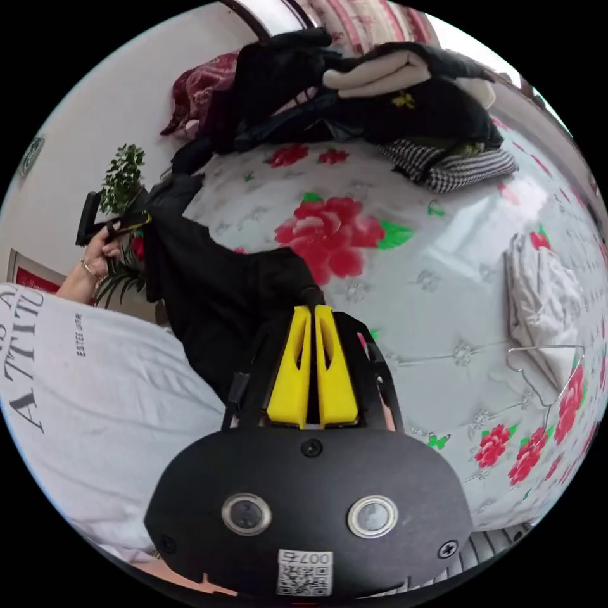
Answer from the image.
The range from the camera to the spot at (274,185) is four hundred thirty-eight millimetres.
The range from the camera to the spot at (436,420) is two hundred one millimetres.
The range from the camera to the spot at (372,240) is three hundred four millimetres.
